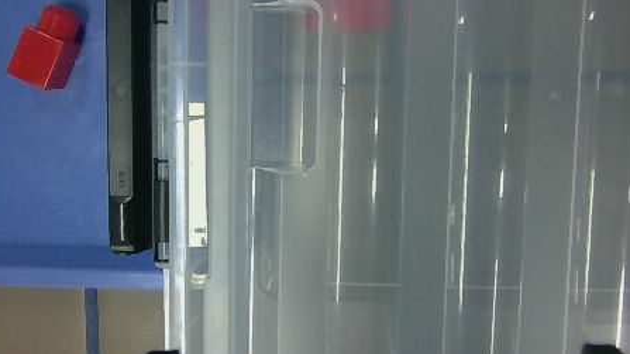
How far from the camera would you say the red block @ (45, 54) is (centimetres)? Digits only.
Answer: 45.5
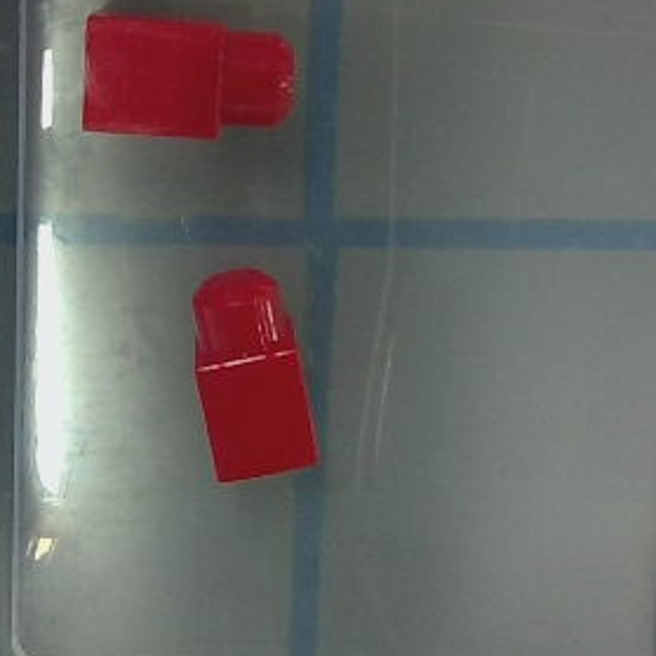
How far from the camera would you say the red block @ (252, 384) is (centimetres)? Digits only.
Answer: 31.2
